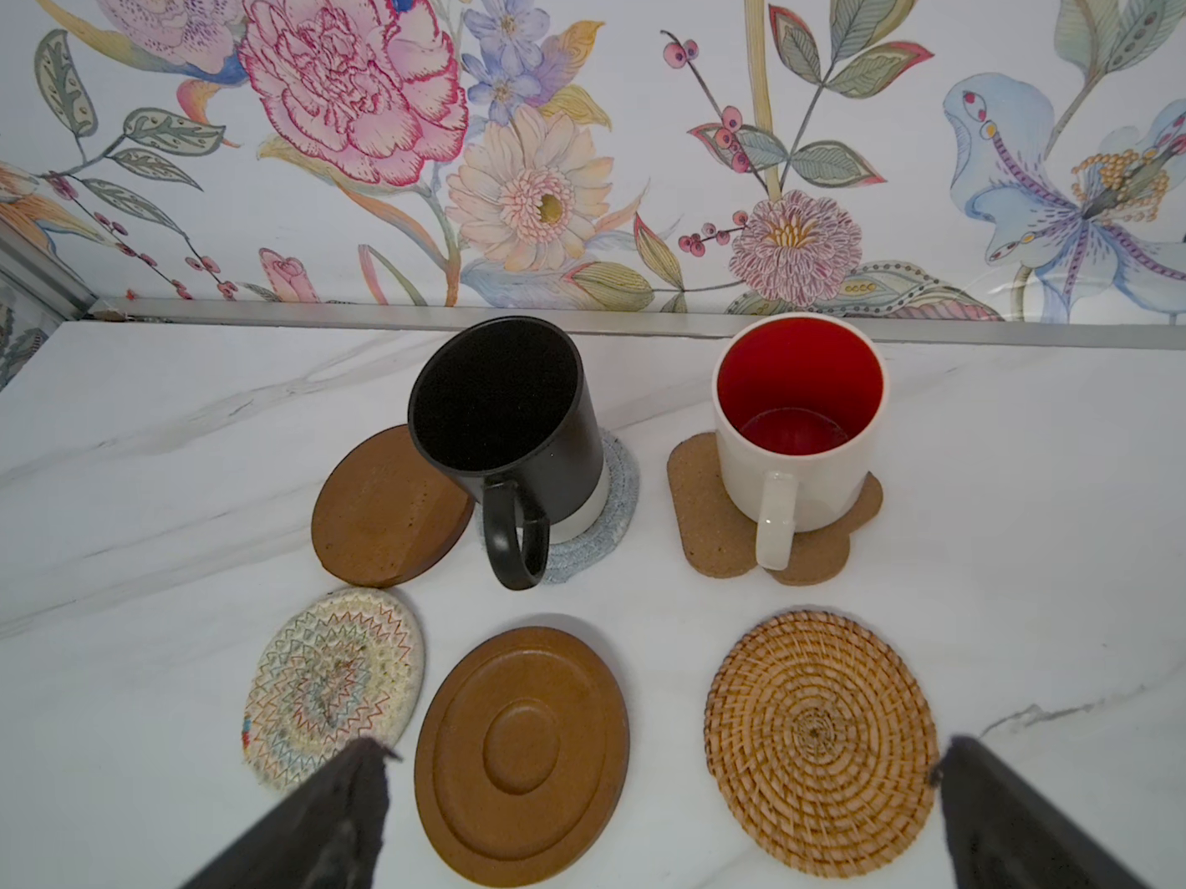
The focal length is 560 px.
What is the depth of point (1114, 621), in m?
0.278
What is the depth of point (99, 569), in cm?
38.8
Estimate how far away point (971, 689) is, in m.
0.272
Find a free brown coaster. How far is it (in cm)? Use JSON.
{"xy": [521, 757], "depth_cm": 28.0}
